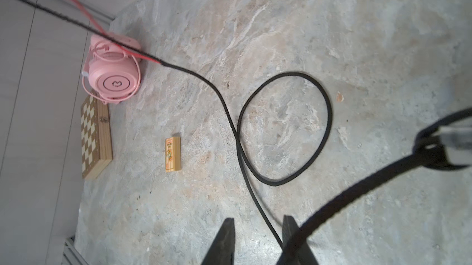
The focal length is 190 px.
1. how far till the fingertips are even with the small printed wooden block located at 171,141
Answer in centimetres. Just the number.
24.2
2. Is the tool tip left of the small printed wooden block located at 171,141? True or false?
False
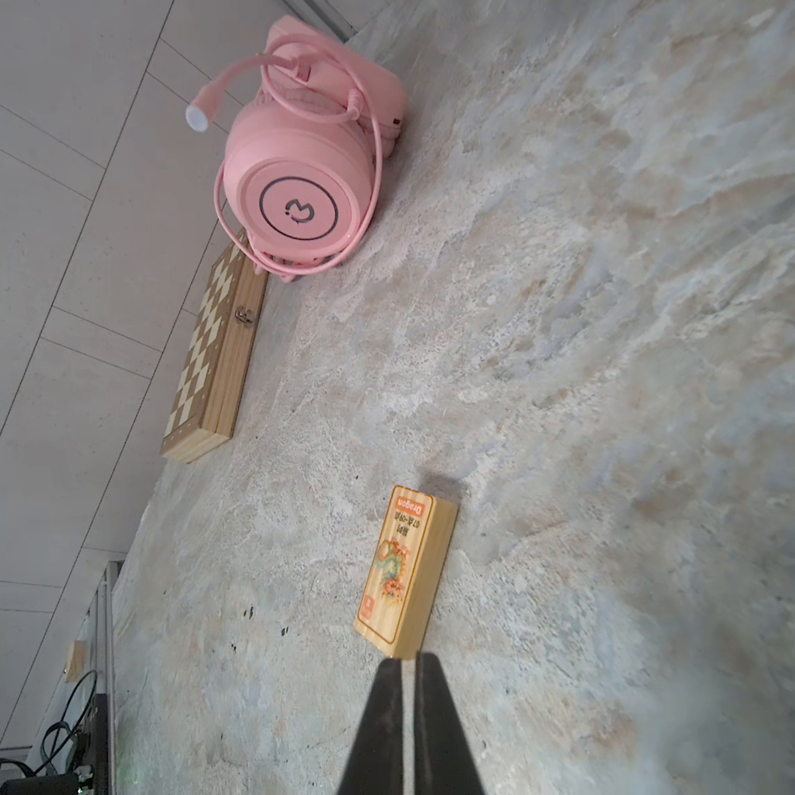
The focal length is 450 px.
3. how far till the fingertips are even with the small printed wooden block located at 398,597
Answer in centimetres. Just the number.
6.7
4. Is the tool tip left of the pink headphones located at 314,134? True or false?
False
